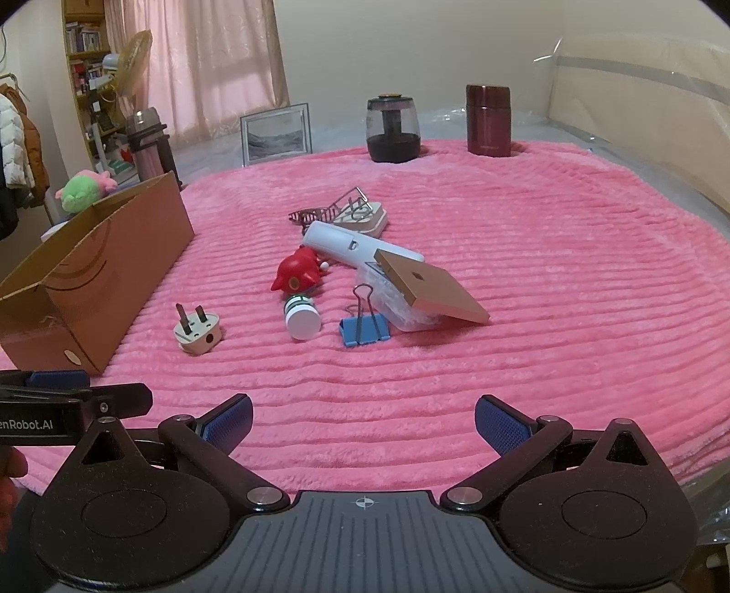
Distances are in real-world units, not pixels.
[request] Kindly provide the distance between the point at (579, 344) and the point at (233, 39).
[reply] Approx. 2466 millimeters
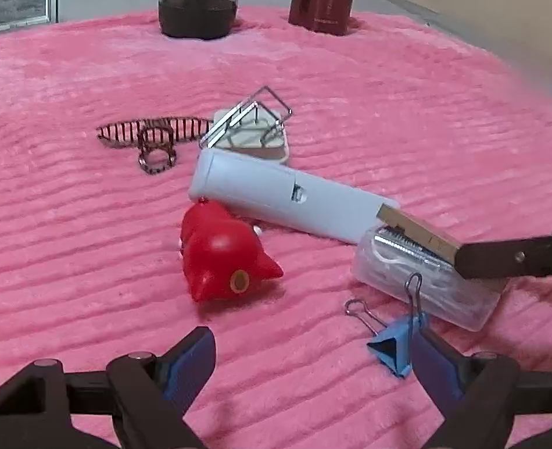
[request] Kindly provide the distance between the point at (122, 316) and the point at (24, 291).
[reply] Approx. 65 millimeters
